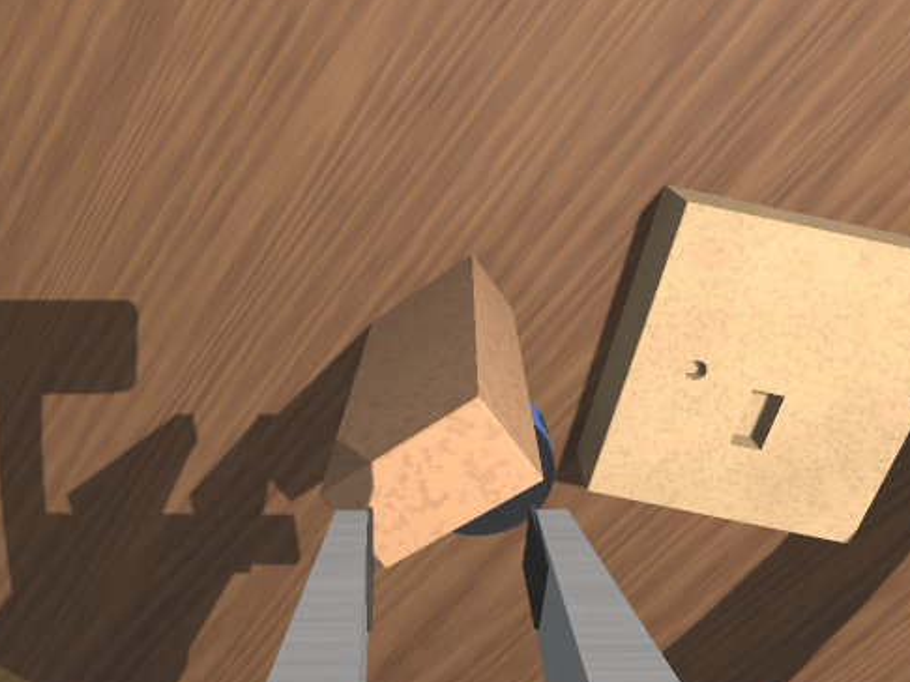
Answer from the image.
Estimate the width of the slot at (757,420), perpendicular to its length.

about 1.6 cm

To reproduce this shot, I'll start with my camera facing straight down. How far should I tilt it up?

about 23 degrees

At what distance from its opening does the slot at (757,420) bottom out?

about 1.3 cm

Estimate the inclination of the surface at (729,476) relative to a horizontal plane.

about 0 degrees

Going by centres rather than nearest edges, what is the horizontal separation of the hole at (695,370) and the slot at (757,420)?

about 4.3 cm

